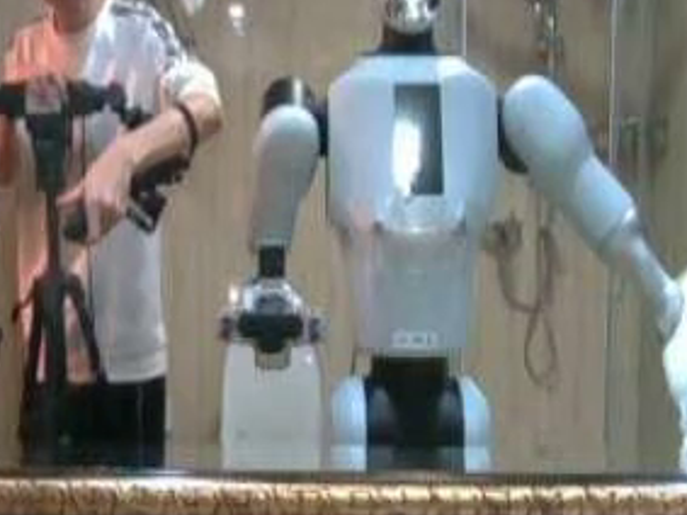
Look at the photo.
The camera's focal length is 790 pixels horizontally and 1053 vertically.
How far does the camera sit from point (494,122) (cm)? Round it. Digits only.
125
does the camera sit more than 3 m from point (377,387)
No
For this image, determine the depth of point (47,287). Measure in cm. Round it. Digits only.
142
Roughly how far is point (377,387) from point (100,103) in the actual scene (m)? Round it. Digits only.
0.68
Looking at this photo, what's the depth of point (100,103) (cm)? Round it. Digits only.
144
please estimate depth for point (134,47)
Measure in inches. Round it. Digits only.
61
